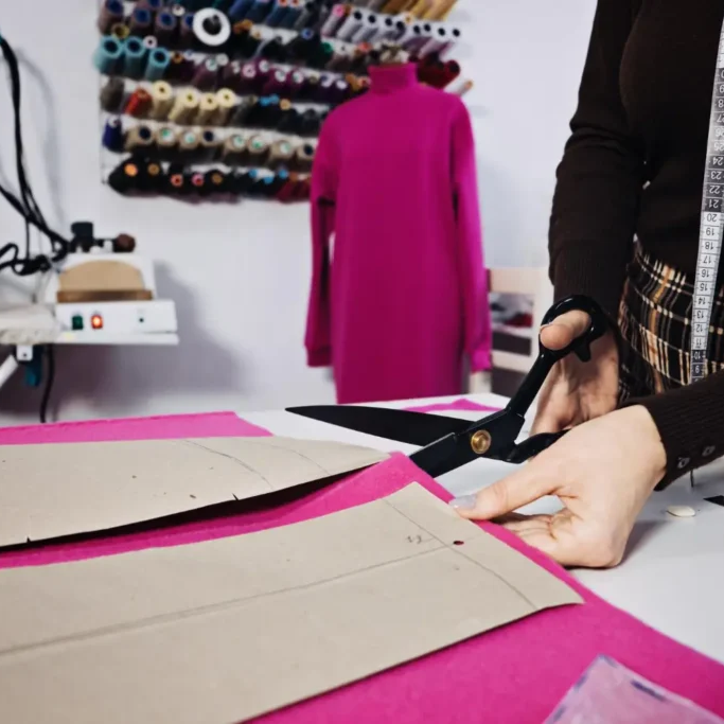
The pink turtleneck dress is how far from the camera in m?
1.81
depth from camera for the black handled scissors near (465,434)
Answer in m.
0.72
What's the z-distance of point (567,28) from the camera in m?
2.33
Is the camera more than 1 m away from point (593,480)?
no
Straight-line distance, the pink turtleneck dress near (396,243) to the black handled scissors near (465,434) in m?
1.13
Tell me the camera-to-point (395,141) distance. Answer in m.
1.80
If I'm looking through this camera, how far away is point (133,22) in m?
1.72
